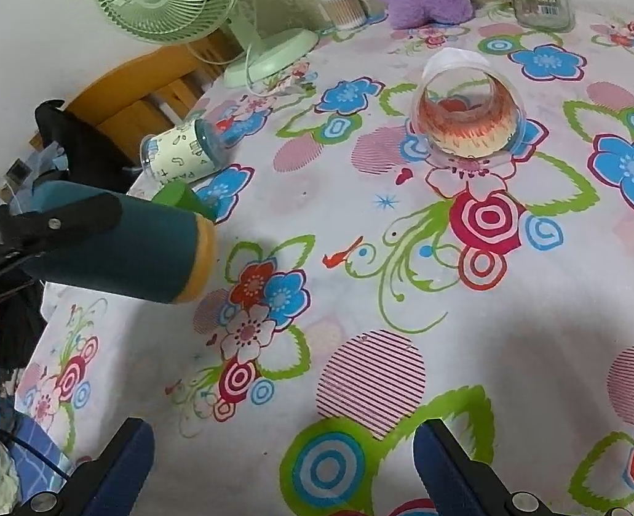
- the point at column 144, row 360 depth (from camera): 10.7 inches
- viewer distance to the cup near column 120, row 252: 6.9 inches
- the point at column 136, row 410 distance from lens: 9.6 inches
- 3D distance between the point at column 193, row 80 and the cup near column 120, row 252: 28.9 inches
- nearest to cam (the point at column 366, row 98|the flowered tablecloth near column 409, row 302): the flowered tablecloth near column 409, row 302
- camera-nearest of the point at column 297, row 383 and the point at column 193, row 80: the point at column 297, row 383
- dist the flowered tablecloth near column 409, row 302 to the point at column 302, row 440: 3.8 inches
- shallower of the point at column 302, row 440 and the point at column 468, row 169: the point at column 302, row 440
